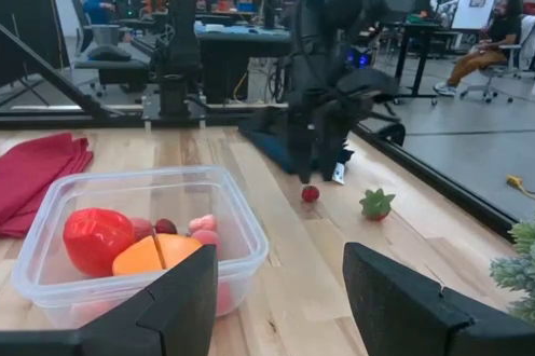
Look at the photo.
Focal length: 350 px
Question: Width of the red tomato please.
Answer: 53 mm.

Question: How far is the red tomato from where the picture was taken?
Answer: 290 mm.

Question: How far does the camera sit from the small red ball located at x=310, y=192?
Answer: 455 mm.

